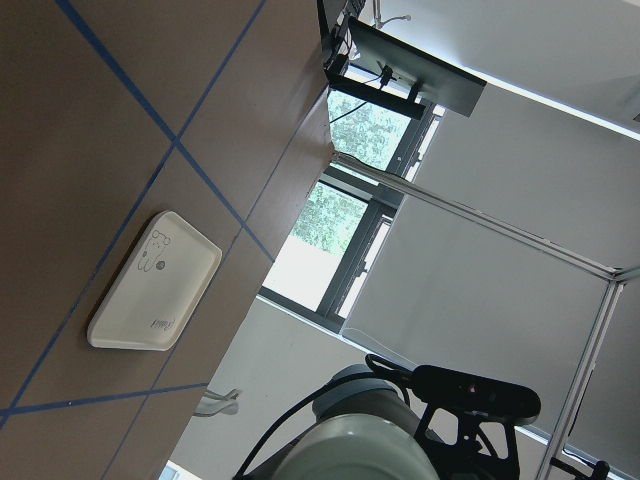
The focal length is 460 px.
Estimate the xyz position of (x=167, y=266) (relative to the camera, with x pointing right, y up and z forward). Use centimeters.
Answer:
(-25.6, -4.1, 78.1)

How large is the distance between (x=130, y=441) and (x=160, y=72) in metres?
0.777

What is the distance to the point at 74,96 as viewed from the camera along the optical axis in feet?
1.483

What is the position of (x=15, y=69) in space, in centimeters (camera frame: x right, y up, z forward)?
(-25.3, 14.3, 38.3)

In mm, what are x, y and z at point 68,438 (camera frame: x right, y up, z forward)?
(-398, -311, 731)

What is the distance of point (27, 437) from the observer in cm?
62.8

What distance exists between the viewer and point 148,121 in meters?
0.572

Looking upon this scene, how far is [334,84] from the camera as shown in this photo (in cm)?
123.6

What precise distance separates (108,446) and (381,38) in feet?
3.272

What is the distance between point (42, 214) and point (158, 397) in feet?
2.126

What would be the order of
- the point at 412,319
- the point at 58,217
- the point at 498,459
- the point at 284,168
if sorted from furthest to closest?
the point at 412,319 > the point at 284,168 > the point at 58,217 > the point at 498,459

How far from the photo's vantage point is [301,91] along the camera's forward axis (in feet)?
3.240

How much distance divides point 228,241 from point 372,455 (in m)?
0.784

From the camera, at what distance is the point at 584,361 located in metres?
1.291

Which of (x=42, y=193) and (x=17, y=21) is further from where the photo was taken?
(x=42, y=193)

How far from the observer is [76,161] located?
0.492m

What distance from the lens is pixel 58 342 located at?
600mm

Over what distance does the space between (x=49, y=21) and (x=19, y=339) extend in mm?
349

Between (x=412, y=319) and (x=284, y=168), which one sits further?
(x=412, y=319)

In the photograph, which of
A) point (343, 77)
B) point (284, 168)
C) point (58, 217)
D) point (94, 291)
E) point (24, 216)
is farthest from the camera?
point (343, 77)

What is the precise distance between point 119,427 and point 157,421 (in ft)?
0.619

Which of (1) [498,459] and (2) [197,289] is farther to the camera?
(2) [197,289]

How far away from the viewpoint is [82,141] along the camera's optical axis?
48.7 centimetres
